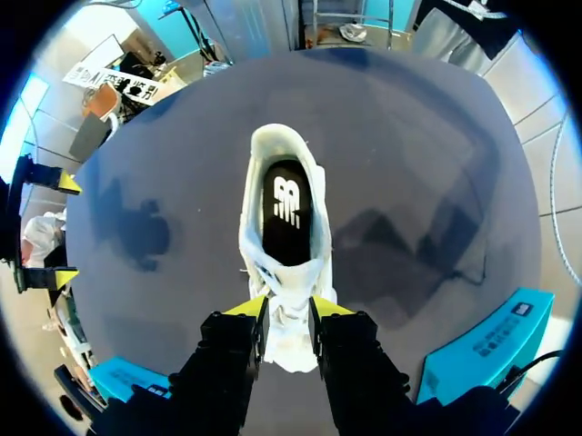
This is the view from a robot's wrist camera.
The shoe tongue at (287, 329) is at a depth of 18 centimeters.
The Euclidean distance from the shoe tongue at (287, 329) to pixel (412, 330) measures 21 centimeters.
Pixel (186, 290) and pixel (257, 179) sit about 22 centimeters from each other.
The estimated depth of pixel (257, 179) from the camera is 19 centimeters.
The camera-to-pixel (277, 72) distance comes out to 29 centimeters.
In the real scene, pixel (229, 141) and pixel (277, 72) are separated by 17 centimeters, point to point.
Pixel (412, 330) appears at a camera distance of 22 centimeters.
